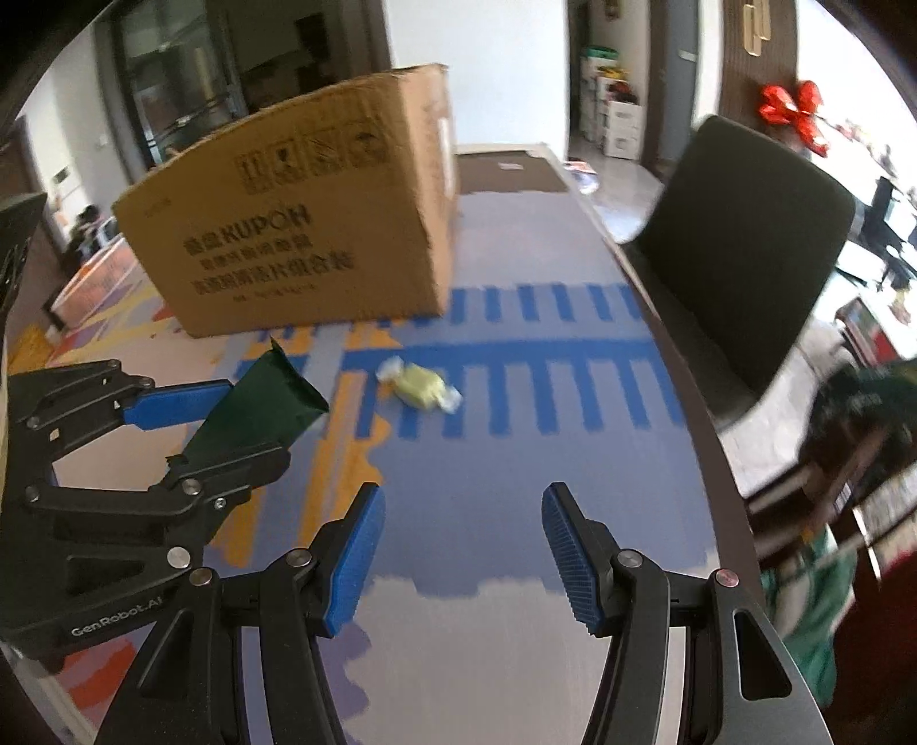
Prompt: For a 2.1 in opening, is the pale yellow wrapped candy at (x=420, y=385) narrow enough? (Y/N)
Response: Y

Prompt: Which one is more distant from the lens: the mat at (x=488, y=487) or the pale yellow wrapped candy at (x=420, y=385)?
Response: pale yellow wrapped candy

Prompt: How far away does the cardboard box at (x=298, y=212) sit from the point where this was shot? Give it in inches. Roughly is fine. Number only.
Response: 6

